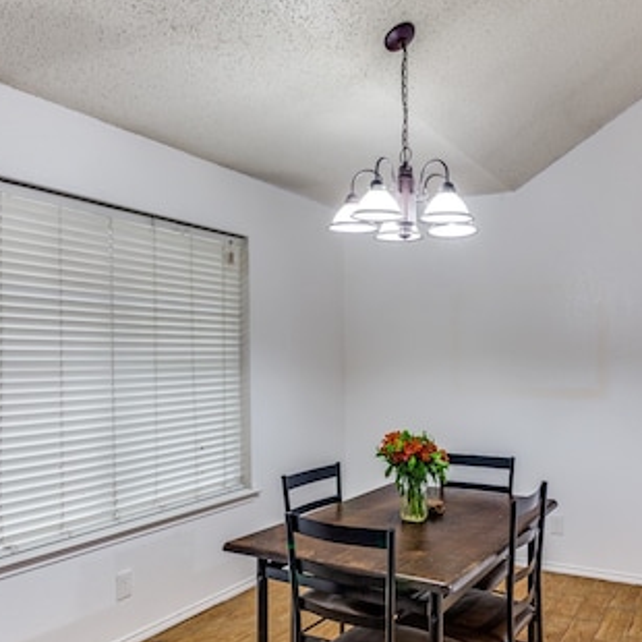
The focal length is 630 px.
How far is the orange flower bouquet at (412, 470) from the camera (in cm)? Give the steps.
Edges: (409, 430), (410, 523)
Physical span ≈ 36.0 cm
Apparent span = sqrt((410 - 409)^2 + (523 - 430)^2) = 93 px
Distance = focal length * physical span / apparent span = 630 * 36.0 / 93 = 243.9 cm
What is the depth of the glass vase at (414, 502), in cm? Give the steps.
Edges: (415, 482), (415, 523)
Physical span ≈ 16.4 cm
Apparent span = 523 - 482 = 41 px
Distance = focal length * physical span / apparent span = 630 * 16.4 / 41 = 252.0 cm
